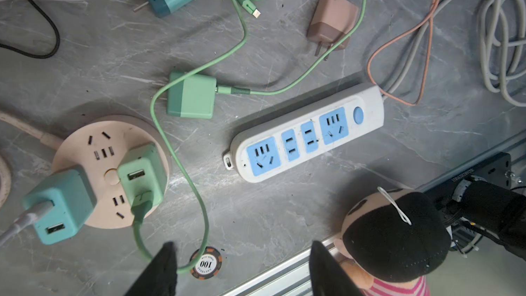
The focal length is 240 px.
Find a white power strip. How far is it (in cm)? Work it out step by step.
Position in the image: (295, 137)
Edge pixels: (226, 167), (382, 101)
Apparent size = √((382 - 226)² + (167 - 101)²) = 169 px
Real size ≈ 20.0 cm
Depth = focal length × real size / apparent size = 240 × 20.0 / 169 = 28.4 cm
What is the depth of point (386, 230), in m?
0.268
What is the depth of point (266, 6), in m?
0.258
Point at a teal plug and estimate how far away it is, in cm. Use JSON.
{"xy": [64, 188], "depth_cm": 17.9}
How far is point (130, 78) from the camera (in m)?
0.237
